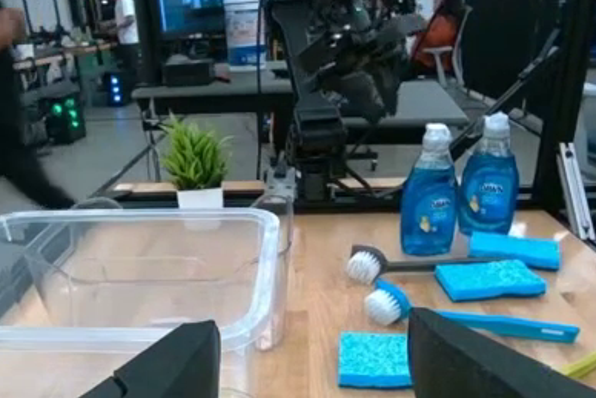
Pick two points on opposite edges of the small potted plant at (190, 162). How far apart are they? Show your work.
True size ≈ 9.1 cm
Edge pixels: (163, 160), (226, 166)
Size in the image = √((226 - 163)² + (166 - 160)²) = 63 px
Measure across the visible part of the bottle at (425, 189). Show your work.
True size ≈ 5.9 cm
Edge pixels: (404, 189), (455, 189)
Size in the image = 455 - 404 = 51 px
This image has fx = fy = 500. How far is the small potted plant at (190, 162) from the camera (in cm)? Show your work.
Distance = focal length × true size / size in the image = 500 × 9.1 / 63 = 72.2 cm
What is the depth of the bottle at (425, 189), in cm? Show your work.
Distance = focal length × true size / size in the image = 500 × 5.9 / 51 = 57.8 cm
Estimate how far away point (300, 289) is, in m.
0.581
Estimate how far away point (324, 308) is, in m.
0.544
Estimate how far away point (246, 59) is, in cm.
140.3
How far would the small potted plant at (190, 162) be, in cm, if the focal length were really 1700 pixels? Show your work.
Distance = focal length × true size / size in the image = 1700 × 9.1 / 63 = 245.6 cm
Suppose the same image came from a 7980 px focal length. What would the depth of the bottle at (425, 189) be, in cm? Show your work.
Distance = focal length × true size / size in the image = 7980 × 5.9 / 51 = 923.2 cm
